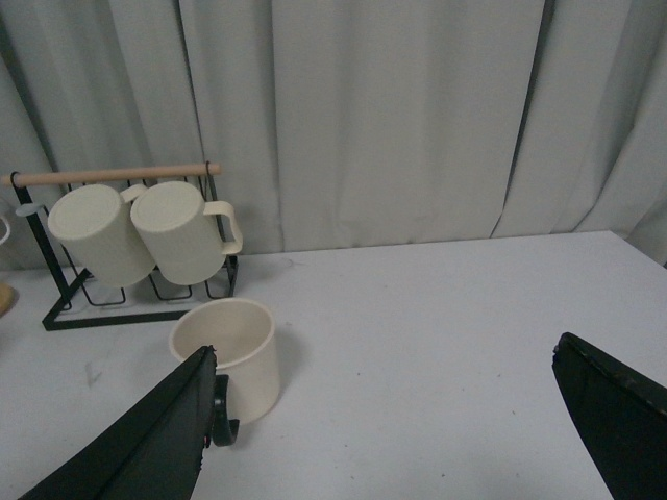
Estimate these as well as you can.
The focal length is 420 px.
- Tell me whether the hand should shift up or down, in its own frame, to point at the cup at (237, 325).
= down
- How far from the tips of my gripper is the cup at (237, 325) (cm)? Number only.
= 34.7
